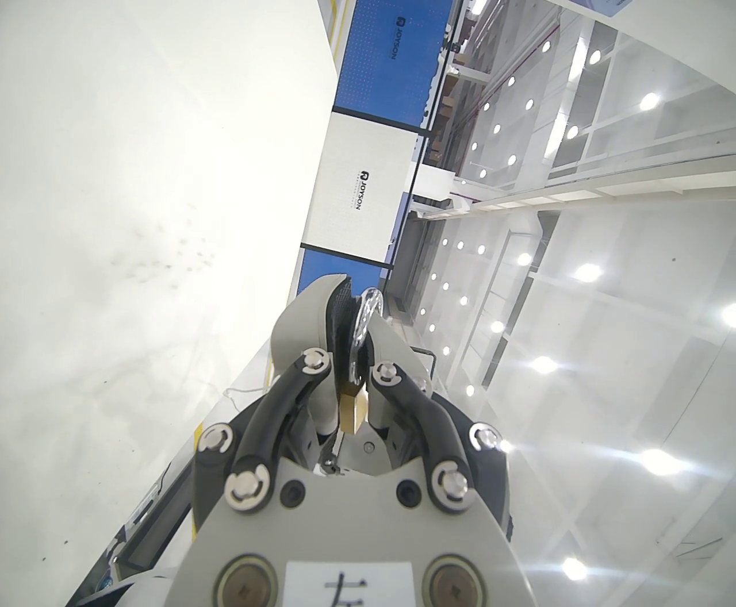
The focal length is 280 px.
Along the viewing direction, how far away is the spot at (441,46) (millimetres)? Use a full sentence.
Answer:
From the lens, the spot at (441,46) is about 2190 millimetres away.
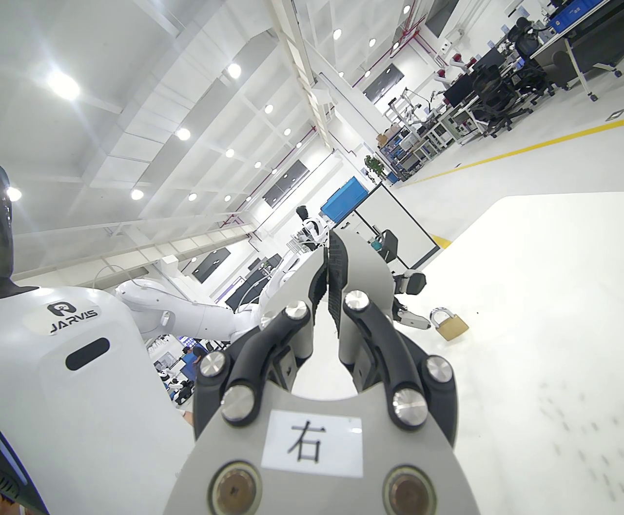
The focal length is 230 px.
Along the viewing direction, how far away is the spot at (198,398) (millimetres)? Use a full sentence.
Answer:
From the lens, the spot at (198,398) is about 64 millimetres away.
